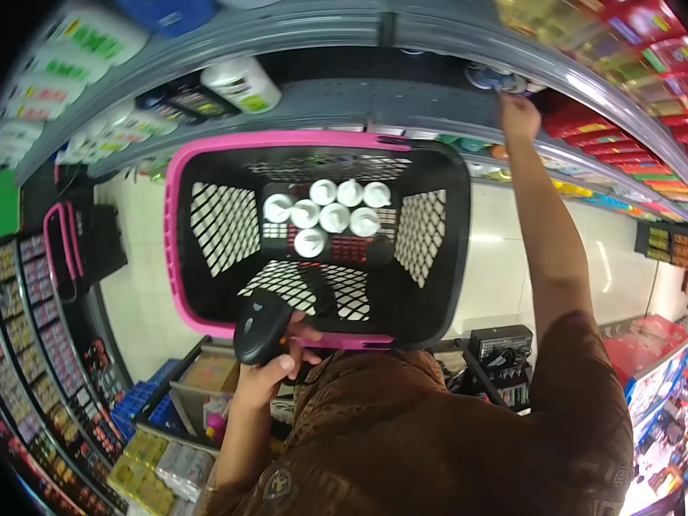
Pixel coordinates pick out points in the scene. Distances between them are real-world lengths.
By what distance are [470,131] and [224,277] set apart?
0.706m

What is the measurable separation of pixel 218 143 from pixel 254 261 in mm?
448

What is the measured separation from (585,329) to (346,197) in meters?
0.570

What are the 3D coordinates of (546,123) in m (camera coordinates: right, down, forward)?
(0.488, -0.347, 0.446)

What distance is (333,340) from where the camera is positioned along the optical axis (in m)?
0.475

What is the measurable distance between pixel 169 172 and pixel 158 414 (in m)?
1.232

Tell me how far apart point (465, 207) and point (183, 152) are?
20.54 inches

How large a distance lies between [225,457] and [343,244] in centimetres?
71.0

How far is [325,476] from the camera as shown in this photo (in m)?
0.196

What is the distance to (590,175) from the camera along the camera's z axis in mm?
639

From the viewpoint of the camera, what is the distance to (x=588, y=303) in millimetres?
229

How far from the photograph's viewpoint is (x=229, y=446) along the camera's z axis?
0.292 m

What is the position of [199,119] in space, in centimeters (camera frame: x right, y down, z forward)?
(-32.0, -30.5, 45.7)

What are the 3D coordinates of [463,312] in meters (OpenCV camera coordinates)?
(0.764, 0.348, 1.543)

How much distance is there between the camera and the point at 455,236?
0.438m

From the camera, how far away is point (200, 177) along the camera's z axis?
1.825 ft

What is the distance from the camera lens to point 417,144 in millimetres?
382

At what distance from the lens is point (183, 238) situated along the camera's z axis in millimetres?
470
